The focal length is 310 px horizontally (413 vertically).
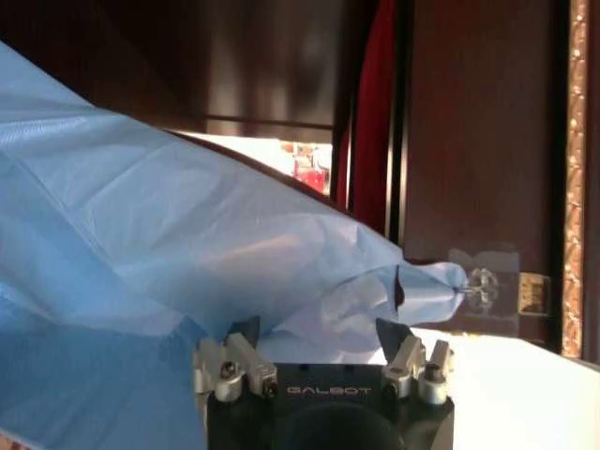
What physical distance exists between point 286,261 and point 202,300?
66 mm

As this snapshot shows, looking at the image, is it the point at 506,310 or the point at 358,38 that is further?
the point at 358,38

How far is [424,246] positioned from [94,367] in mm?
275

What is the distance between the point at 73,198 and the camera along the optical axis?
19.8 centimetres

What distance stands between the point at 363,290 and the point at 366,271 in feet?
0.036

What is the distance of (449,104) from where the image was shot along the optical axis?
10.35 inches

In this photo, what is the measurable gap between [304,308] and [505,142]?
8.06 inches

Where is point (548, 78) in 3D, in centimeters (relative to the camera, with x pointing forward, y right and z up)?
(26.5, 21.4, 9.9)

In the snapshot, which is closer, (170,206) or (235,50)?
(170,206)

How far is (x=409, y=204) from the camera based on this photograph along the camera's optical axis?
0.835ft

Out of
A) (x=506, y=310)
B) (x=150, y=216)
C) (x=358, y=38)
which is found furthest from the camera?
(x=358, y=38)

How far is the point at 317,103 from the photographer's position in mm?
1012

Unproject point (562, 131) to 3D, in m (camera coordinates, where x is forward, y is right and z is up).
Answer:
(0.253, 0.215, 0.061)

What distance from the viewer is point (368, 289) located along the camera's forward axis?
23.4cm

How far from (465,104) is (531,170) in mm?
71

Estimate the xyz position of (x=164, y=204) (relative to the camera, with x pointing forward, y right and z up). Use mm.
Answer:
(207, -95, 12)

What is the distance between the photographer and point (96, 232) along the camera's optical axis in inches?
8.03

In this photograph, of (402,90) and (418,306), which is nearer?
(418,306)

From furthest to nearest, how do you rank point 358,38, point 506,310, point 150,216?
point 358,38
point 506,310
point 150,216

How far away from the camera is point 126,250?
210 mm

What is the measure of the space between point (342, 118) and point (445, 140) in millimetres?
847

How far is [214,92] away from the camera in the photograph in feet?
3.315

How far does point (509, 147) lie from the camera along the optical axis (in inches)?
10.36
